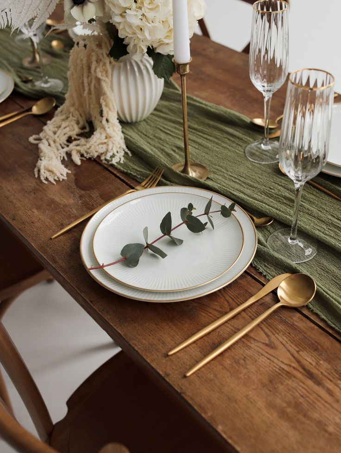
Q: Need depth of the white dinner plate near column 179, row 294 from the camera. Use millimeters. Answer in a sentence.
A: Its depth is about 1007 millimeters.
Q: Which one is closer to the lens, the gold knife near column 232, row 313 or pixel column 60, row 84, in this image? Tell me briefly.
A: Closer: the gold knife near column 232, row 313
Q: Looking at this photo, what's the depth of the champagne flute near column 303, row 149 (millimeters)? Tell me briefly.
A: Looks like 977 millimeters.
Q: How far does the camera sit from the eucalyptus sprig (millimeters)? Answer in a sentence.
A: That's 1072 millimeters.
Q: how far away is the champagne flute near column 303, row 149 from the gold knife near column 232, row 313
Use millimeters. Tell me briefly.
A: About 236 millimeters, straight-line.
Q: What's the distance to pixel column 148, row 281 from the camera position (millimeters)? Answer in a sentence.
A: The depth is 1026 millimeters.
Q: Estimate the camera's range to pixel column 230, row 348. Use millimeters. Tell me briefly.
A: 966 millimeters or so.
